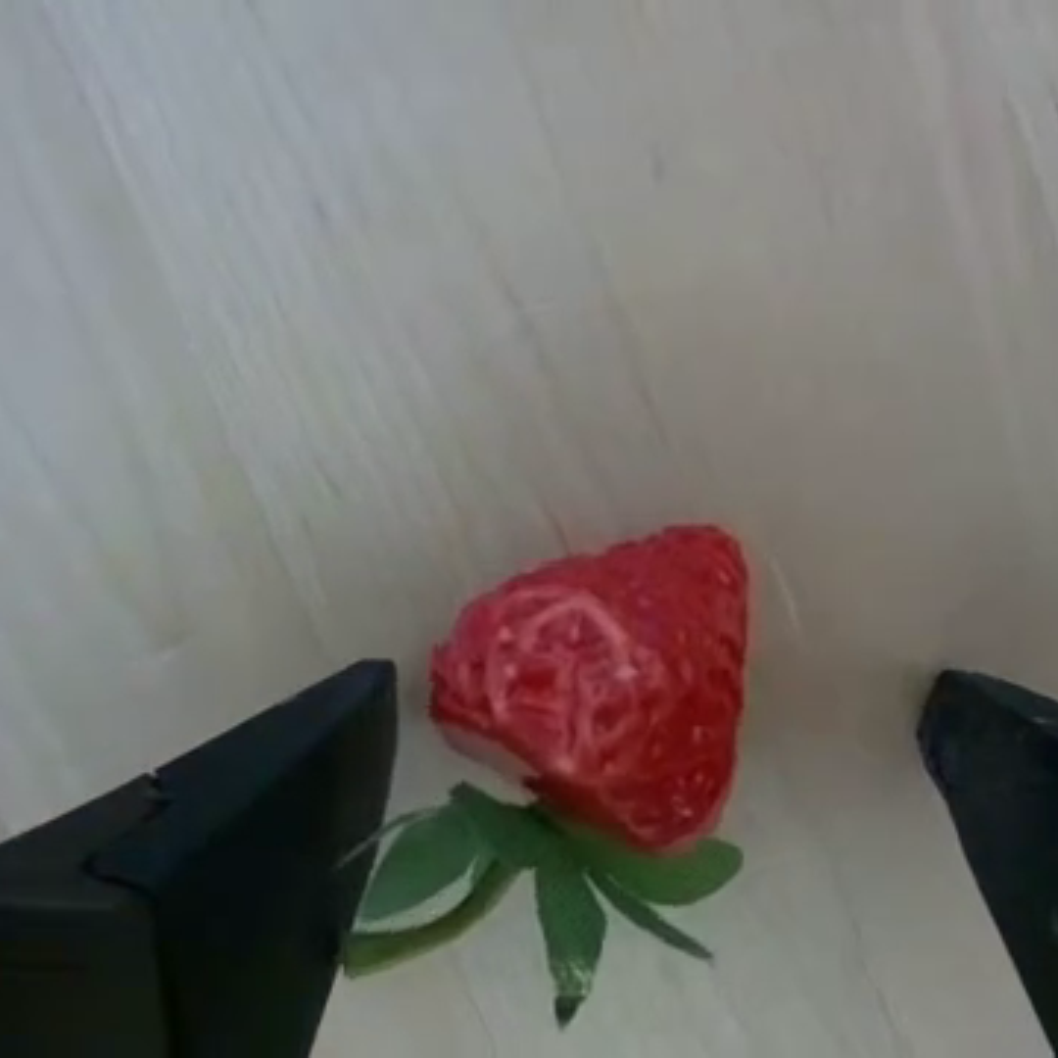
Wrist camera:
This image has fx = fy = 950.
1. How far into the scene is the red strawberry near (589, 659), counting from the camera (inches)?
Somewhere near 3.4 in.
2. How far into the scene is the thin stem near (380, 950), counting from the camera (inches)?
Somewhere near 4.5 in.
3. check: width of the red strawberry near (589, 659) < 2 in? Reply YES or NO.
YES
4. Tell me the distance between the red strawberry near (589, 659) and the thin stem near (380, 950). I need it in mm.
Estimated: 53 mm.
